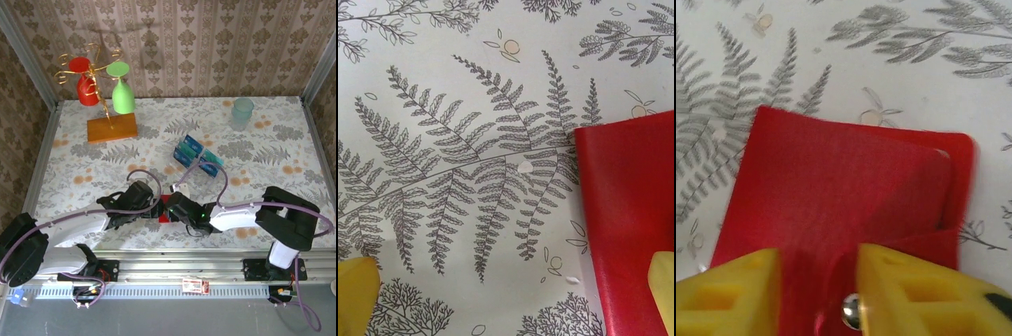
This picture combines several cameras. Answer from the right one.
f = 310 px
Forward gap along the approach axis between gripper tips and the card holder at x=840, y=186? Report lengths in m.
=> 0.020
